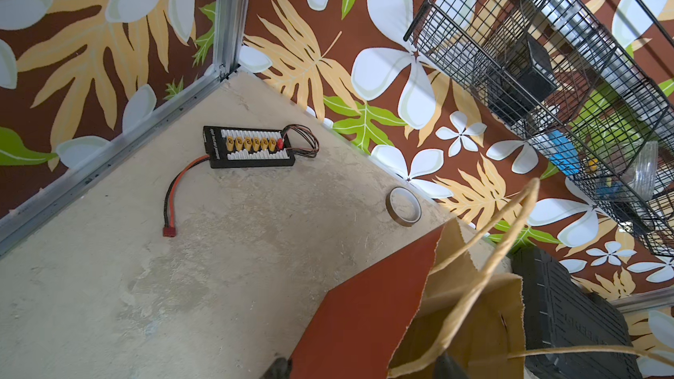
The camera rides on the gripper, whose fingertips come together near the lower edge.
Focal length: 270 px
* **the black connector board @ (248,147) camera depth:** 458 mm
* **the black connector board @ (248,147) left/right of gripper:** left
